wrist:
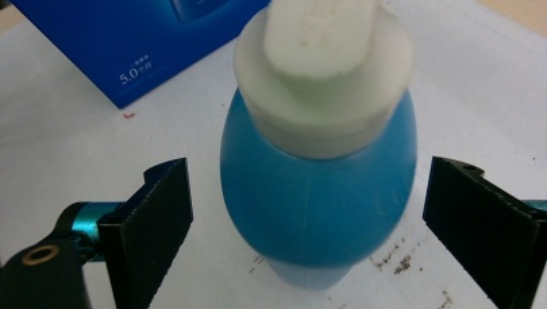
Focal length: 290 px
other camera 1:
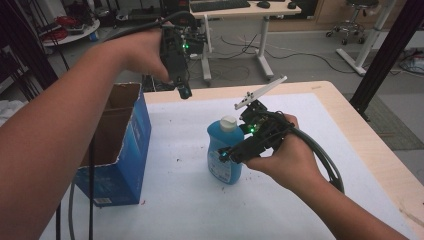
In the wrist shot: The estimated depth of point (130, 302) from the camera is 7 centimeters.
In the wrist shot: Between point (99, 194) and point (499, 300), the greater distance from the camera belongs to point (99, 194).
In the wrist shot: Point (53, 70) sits 32 centimeters from the camera.
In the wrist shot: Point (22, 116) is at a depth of 30 centimeters.
